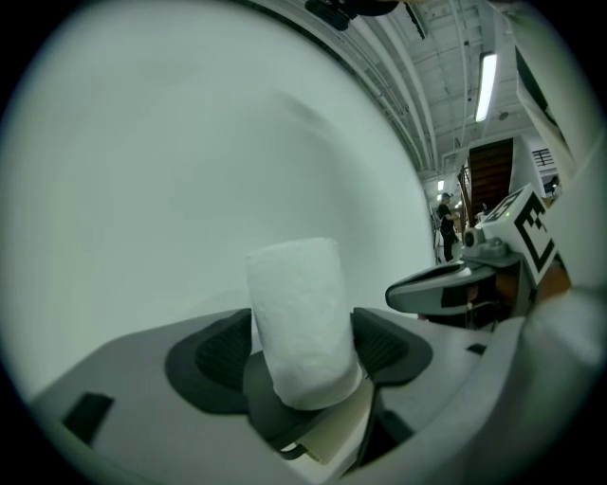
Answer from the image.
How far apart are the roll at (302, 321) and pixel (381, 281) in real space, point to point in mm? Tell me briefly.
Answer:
Looks like 341 mm.
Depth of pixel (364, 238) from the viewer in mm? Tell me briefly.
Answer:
294 mm.
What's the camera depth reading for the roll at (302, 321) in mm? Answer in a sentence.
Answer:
I'd estimate 64 mm.
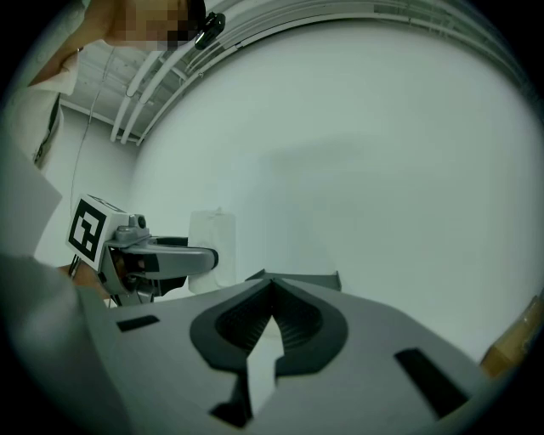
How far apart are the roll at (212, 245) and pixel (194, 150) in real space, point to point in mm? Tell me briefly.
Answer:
Looks like 539 mm.
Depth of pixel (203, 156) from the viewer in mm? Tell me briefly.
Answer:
435 mm.
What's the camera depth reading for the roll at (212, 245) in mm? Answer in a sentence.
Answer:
I'd estimate 137 mm.
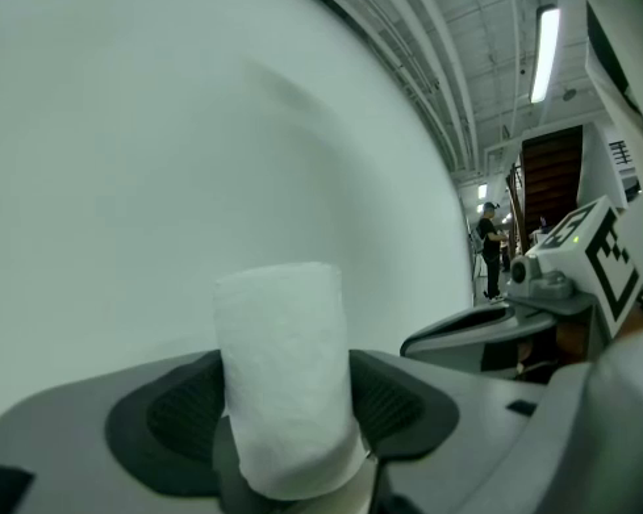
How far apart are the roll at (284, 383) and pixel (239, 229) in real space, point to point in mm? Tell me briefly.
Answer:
Looks like 123 mm.
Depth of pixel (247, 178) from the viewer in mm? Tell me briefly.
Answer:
164 mm.
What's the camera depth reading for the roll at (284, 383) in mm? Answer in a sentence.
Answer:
I'd estimate 64 mm.
